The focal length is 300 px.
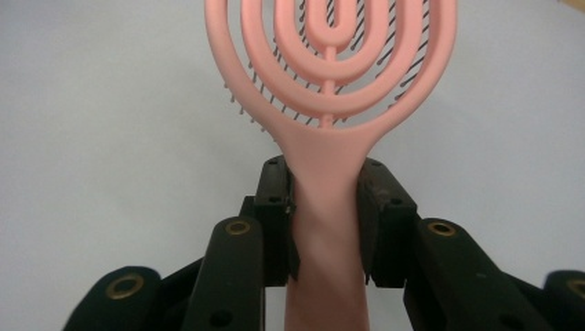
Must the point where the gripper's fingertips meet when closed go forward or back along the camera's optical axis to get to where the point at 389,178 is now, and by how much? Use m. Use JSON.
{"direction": "back", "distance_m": 0.025}

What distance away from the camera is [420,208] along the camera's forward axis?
188 mm

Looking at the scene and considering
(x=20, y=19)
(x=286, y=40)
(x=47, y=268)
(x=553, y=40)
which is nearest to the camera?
(x=286, y=40)

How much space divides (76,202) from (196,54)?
12.6 centimetres

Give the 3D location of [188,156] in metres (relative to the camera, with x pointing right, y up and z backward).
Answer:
(-0.065, 0.005, -0.187)

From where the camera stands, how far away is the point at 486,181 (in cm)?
20.0

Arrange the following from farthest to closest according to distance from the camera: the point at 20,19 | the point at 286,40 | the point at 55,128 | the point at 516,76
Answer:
the point at 516,76, the point at 20,19, the point at 55,128, the point at 286,40

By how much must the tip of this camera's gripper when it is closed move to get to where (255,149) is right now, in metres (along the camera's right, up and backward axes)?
(-0.032, 0.016, -0.081)

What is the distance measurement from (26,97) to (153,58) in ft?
0.270

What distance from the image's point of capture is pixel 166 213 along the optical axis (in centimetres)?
17.2

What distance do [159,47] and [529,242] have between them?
28.2cm

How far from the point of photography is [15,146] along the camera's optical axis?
0.586 ft

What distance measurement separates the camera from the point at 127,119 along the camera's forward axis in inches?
7.61

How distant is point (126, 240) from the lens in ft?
0.538

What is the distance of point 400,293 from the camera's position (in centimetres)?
16.7

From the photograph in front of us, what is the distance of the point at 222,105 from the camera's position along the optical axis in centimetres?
20.5

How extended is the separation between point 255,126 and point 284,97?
0.392 feet

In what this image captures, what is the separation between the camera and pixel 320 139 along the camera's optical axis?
0.284 feet

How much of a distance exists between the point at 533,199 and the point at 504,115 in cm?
6.6

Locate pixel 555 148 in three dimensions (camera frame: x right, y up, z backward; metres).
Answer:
(0.191, 0.012, -0.216)

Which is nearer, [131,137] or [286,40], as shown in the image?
[286,40]

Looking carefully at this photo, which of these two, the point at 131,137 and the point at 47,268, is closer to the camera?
the point at 47,268

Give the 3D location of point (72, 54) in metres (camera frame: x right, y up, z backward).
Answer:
(-0.155, 0.078, -0.210)

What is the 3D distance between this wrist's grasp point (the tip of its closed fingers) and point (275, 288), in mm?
80

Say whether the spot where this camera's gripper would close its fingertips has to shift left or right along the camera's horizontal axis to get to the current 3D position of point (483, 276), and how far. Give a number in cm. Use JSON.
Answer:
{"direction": "right", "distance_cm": 2.7}

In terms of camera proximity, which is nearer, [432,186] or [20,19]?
[432,186]

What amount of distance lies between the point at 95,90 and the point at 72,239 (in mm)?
99
